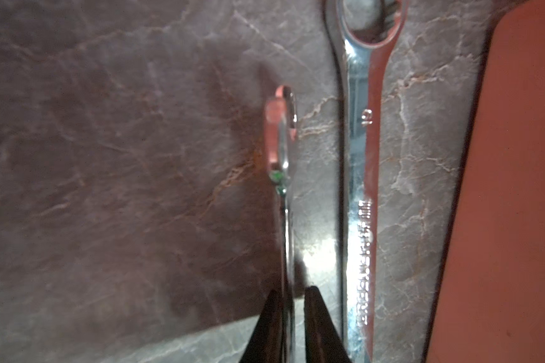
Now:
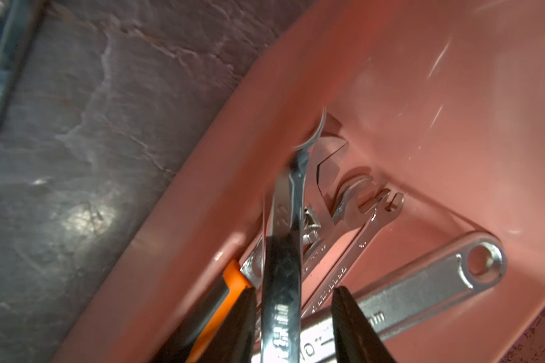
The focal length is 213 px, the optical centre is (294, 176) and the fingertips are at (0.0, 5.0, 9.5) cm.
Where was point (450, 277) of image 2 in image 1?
out of view
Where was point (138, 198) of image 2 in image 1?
[441, 202]
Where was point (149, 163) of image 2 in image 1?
[441, 171]
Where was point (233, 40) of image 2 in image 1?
[466, 33]
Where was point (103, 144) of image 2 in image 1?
[414, 175]
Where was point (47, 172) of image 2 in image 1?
[393, 213]
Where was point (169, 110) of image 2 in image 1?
[442, 121]
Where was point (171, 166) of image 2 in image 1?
[454, 164]
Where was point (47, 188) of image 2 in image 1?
[395, 225]
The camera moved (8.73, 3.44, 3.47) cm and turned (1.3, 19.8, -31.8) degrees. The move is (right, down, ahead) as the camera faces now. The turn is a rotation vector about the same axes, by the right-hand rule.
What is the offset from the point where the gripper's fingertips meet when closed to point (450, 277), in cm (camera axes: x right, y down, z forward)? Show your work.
In image 1: out of view, so can't triangulate
Estimated depth ~ 10.7 cm
Right of the camera ~ 7.9 cm
Down from the camera ~ 4.8 cm
From the fingertips = (right, down, depth) - fingertips = (7.9, 4.8, 10.7) - (0.0, 5.0, 9.5) = (7.9, -0.2, 1.2) cm
Would the fingertips close on that exact spot? no
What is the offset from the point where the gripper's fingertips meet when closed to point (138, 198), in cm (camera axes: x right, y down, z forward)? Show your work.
In image 1: (441, 202)
Lens distortion: small
Corrected for the turn = (441, 202) rotated by (-1.3, -19.8, 31.8) degrees = (323, 249)
Shift in x = 323 - 138 = 185 px
Pixels from centre = 323 - 294 = 29 px
Depth = (focal length * move right - pixels from centre * move ahead) / shift = (213 * 8.73 - 29 * 3.47) / 185 = (1859.49 - 100.63) / 185 = 1758.86 / 185 = 9.5 cm
Right of the camera = (x - centre x) * depth / focal length = (138 - 294) * 9.5 / 213 = -7.0 cm
Down from the camera = (y - centre y) * depth / focal length = (198 - 176) * 9.5 / 213 = 1.0 cm
From the fingertips = (right, down, depth) - fingertips = (-7.0, 1.0, 9.5) - (0.0, 5.0, 9.5) = (-7.0, -4.0, 0.0) cm
Would the fingertips close on that exact spot? no
